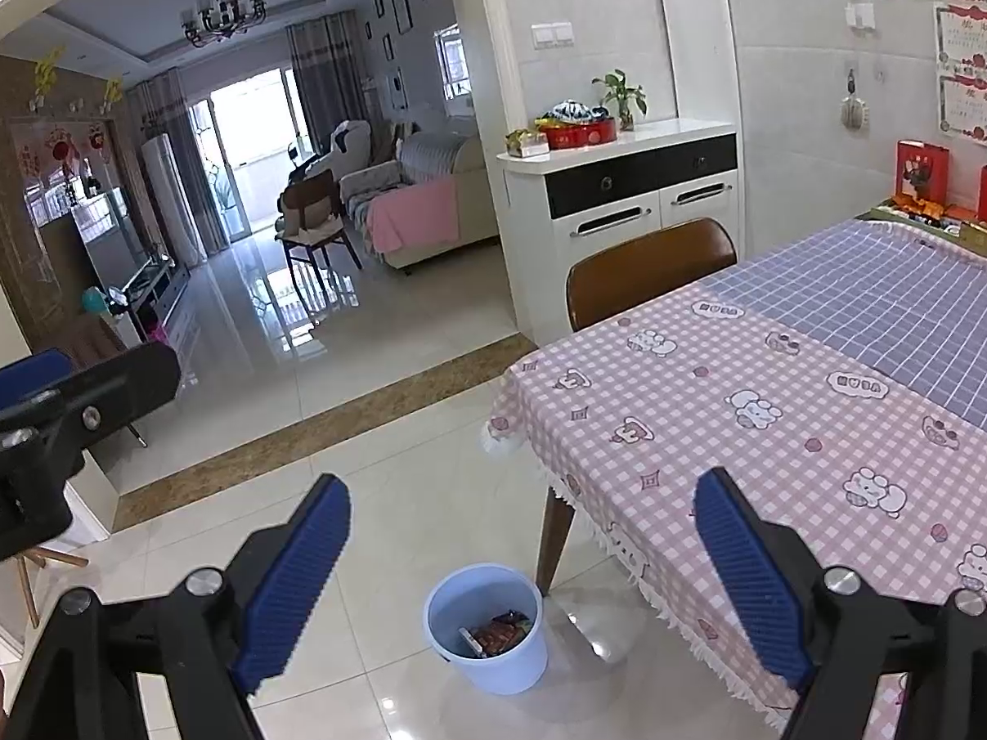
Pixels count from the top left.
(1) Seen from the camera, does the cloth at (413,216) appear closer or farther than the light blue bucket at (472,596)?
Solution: Farther.
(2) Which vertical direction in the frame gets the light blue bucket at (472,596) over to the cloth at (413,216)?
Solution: Up.
